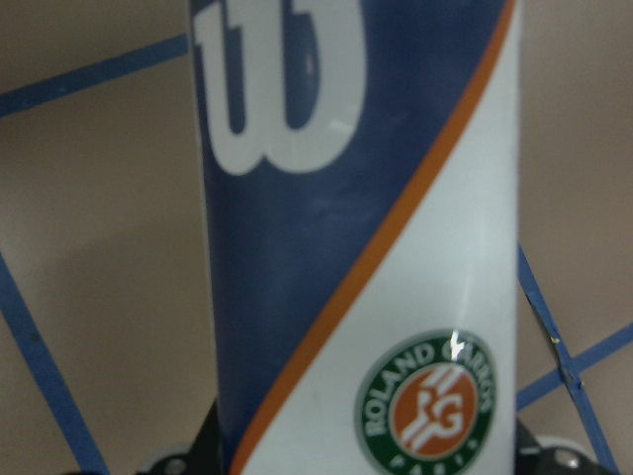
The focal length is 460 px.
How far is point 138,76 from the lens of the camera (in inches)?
8.63

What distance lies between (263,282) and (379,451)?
3.9cm

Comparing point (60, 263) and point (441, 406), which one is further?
point (60, 263)

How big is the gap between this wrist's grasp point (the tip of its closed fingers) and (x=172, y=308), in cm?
10.1

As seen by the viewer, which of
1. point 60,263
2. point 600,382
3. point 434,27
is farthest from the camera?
point 600,382

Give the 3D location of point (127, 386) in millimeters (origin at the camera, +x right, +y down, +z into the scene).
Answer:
(-87, 67, 210)

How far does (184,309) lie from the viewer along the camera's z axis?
0.713ft

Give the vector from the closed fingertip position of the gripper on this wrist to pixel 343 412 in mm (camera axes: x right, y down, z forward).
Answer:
(-7, -26, -75)

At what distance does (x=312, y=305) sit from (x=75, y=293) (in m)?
0.17

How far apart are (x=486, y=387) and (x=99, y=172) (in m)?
0.19

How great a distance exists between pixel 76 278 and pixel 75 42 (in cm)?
11.0

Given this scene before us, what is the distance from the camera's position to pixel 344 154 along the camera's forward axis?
7.9 cm

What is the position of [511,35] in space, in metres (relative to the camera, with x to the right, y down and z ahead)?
(0.054, -0.057, 0.128)

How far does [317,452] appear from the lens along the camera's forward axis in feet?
0.28

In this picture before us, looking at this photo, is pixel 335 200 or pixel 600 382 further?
pixel 600 382

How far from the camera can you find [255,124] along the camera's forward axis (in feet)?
0.27

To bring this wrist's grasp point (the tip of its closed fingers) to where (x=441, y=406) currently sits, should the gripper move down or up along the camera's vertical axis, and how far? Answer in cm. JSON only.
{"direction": "up", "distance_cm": 2.6}

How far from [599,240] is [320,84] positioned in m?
0.26

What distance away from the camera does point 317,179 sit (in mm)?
80

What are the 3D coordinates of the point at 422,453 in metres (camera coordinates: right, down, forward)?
(0.020, 0.041, 0.088)

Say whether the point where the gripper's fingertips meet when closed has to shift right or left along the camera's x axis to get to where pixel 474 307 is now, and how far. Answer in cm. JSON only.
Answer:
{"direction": "right", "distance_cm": 3.3}

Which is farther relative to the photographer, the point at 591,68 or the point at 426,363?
the point at 591,68

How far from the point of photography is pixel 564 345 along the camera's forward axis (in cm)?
26.2

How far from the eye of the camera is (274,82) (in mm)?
79

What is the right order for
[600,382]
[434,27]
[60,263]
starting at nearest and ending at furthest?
[434,27] → [60,263] → [600,382]

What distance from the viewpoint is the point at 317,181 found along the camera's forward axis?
80 millimetres

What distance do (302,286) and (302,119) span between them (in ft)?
0.10
